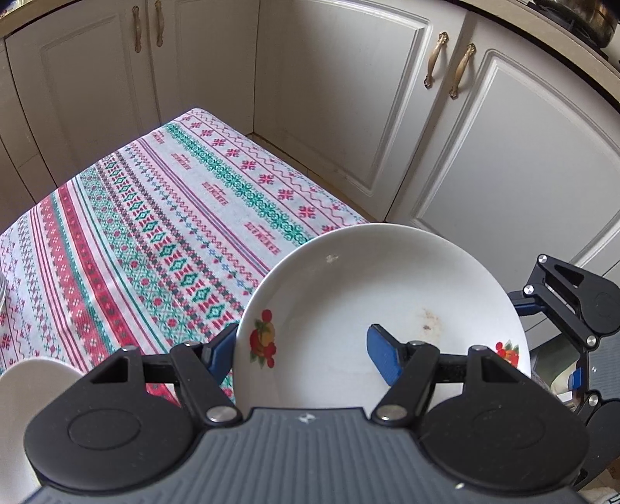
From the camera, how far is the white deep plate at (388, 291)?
0.174 metres

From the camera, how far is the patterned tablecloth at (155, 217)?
0.236 metres

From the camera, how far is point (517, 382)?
0.063 metres

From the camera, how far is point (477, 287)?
0.162 metres

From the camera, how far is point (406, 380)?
0.075 metres

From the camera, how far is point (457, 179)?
0.616 metres

